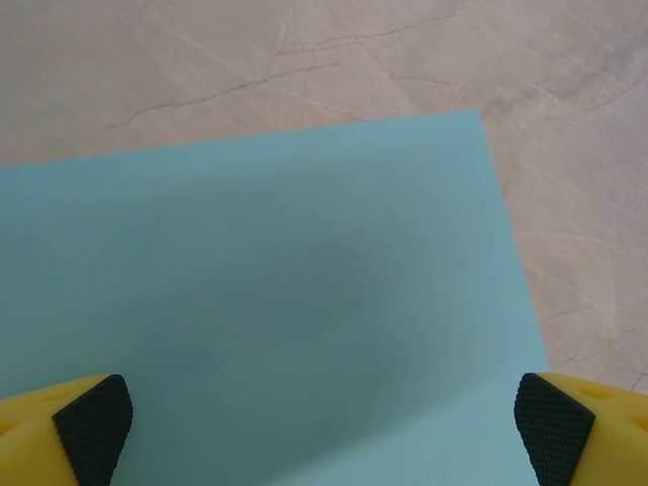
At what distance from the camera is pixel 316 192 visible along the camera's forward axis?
12.0 cm

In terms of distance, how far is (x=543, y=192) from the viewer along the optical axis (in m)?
0.15

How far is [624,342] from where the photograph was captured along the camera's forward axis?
156 millimetres

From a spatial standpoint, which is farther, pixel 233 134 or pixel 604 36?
pixel 604 36

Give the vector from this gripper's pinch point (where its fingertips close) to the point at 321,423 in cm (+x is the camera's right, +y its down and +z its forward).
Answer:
(0.0, 1.5, 1.8)

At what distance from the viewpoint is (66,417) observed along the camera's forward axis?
0.07 meters

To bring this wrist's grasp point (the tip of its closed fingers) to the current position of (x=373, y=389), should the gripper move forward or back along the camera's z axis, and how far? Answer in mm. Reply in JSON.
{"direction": "forward", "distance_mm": 25}

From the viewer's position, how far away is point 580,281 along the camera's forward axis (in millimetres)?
152

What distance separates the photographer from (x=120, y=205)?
4.00 inches

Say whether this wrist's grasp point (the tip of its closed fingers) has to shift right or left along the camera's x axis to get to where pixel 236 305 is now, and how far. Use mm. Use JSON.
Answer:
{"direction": "left", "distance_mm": 23}

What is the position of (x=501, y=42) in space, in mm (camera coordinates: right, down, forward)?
(72, -80, 155)

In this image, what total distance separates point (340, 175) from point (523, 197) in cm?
7.4

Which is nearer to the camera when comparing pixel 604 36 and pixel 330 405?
pixel 330 405

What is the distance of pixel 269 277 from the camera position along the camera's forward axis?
4.40 inches

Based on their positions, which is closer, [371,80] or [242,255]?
[242,255]

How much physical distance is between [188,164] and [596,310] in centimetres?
15.8

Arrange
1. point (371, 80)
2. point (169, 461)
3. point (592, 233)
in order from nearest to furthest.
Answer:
point (169, 461) → point (371, 80) → point (592, 233)

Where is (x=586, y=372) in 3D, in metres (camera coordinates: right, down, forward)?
(0.100, 0.048, 0.147)

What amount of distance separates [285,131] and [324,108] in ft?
0.05

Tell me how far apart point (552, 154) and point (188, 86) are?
5.40 inches

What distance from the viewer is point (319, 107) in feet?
0.41

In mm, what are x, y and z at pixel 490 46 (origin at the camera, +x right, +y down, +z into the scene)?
(67, -77, 153)

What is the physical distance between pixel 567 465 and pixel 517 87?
13.5cm

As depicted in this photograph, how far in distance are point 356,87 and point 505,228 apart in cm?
7.3

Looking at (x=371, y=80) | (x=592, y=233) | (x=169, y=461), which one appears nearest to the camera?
(x=169, y=461)

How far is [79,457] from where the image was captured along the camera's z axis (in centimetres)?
7.5

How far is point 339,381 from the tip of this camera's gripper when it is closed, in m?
0.02
